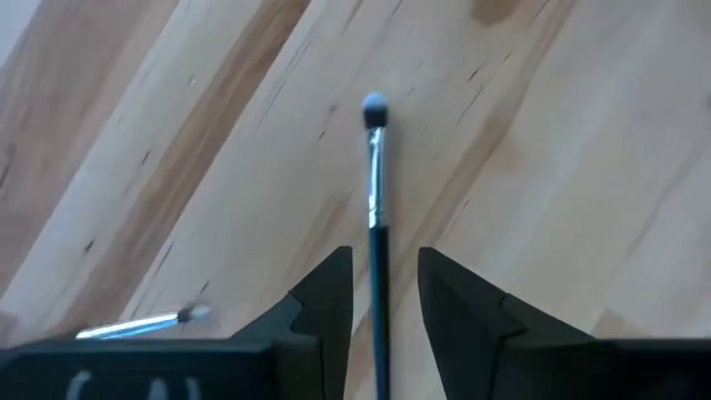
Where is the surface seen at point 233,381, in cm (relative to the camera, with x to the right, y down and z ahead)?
(-1.2, 1.8, 3.5)

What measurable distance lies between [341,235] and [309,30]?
8.5 centimetres

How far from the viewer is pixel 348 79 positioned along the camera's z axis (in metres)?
0.148

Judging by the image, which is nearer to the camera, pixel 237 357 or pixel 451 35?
pixel 237 357

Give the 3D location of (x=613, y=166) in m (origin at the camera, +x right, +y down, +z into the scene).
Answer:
(0.114, -0.017, 0.158)

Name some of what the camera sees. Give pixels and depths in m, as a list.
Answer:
- silver-ferruled brush (378, 200): 0.151 m

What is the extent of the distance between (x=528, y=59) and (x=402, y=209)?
0.275 ft

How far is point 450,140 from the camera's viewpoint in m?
0.153

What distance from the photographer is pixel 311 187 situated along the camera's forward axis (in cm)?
15.0

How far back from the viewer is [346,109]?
0.488 ft

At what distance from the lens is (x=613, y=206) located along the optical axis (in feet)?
0.523

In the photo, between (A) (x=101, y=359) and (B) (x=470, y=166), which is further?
(B) (x=470, y=166)

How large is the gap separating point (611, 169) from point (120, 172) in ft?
0.685

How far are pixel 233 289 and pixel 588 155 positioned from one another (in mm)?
164

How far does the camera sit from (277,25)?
0.145 meters

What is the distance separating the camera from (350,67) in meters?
0.148

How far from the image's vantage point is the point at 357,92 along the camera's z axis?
0.149 m
